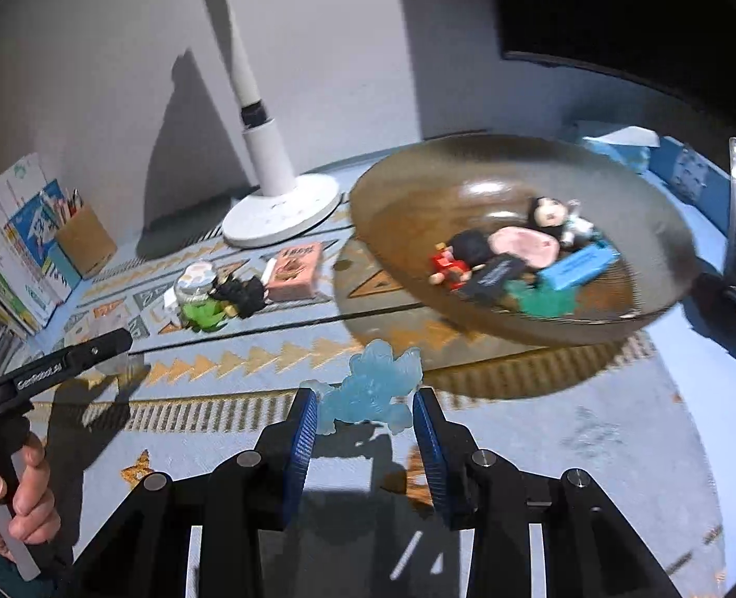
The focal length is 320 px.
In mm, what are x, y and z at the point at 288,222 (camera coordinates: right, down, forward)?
(-87, -84, 337)

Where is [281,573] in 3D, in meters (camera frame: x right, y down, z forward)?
(-0.045, 0.142, 0.117)

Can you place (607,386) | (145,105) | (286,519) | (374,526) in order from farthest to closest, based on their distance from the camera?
(145,105)
(607,386)
(374,526)
(286,519)

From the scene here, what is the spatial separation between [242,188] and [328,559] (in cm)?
49.6

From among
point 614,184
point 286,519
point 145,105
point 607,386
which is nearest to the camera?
point 286,519

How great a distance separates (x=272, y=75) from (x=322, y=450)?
445 millimetres

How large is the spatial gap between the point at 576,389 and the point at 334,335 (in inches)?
6.72

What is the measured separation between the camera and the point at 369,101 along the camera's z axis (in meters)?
0.387

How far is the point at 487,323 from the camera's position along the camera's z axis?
14.4cm

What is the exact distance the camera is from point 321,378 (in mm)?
206

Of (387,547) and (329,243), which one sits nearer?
(387,547)

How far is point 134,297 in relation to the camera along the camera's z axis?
1.111 feet

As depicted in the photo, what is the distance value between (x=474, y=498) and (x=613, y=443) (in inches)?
5.44

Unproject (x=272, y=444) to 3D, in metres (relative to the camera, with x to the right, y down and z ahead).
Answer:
(-0.027, 0.041, 0.082)

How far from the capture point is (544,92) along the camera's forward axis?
1.182ft

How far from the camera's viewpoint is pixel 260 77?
13.66 inches

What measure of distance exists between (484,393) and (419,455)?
0.054 m

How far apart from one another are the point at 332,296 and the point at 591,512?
0.234 metres

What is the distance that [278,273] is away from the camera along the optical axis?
0.874 ft

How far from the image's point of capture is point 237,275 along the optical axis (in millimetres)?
314

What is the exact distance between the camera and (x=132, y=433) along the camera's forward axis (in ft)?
0.630

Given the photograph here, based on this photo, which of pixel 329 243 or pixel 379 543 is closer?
pixel 379 543

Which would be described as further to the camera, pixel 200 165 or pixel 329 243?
pixel 200 165
